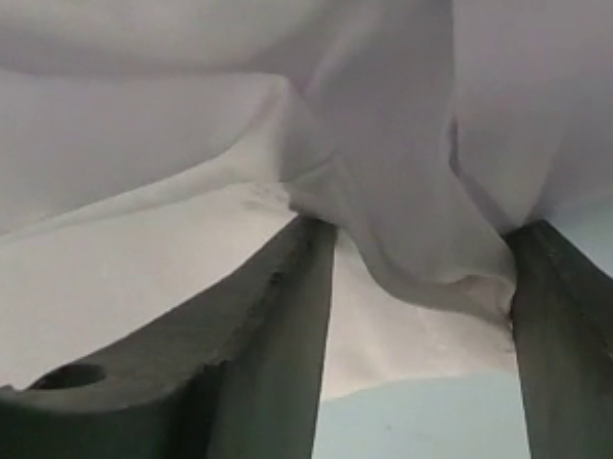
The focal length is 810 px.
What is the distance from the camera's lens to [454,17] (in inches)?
4.42

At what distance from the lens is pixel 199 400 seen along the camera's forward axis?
7.0 cm

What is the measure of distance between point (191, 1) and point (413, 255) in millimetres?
56

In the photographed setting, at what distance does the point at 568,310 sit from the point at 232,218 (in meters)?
0.070

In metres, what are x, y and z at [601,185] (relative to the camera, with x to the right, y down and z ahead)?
(0.049, -0.007, 0.128)

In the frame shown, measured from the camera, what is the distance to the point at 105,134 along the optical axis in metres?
0.139

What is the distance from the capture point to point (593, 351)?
0.263ft

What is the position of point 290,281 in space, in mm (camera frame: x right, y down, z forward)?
(-2, 7, 109)

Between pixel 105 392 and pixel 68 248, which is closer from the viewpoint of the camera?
pixel 105 392

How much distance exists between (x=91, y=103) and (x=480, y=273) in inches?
2.83

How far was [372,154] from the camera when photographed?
129mm

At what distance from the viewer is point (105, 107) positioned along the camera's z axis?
0.449 ft

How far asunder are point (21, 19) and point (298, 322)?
0.064 m

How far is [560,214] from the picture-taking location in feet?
0.445

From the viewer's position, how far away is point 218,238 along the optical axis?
0.151m

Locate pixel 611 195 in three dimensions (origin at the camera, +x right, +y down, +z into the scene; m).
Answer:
(0.052, -0.006, 0.132)

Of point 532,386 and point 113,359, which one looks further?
point 532,386

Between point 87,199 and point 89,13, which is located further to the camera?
point 87,199

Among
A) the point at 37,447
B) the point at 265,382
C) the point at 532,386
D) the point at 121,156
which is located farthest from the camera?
the point at 121,156

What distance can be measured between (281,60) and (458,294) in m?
0.054

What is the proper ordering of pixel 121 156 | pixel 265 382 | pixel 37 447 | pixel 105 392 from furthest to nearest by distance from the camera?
pixel 121 156 → pixel 265 382 → pixel 105 392 → pixel 37 447

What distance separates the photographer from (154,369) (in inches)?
3.19
